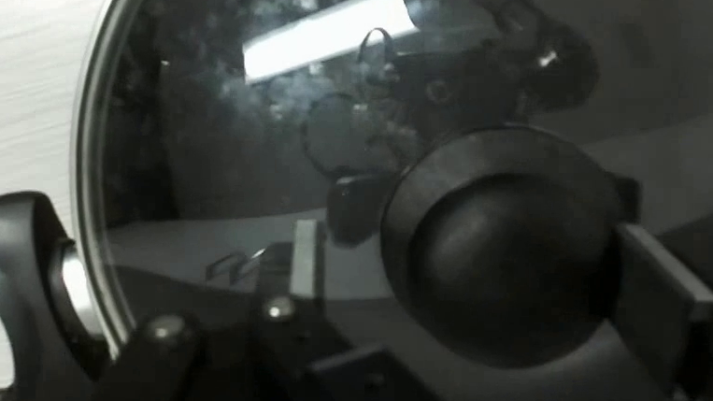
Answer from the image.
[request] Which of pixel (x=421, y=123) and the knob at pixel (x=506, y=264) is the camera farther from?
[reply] pixel (x=421, y=123)
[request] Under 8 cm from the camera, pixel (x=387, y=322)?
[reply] no
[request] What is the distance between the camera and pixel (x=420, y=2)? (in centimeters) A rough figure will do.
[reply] 18 cm
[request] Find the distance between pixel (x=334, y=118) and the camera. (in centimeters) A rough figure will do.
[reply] 19 cm
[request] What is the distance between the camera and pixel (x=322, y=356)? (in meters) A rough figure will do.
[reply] 0.11 m
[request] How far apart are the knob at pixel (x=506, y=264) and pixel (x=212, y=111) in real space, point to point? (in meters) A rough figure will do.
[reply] 0.10 m
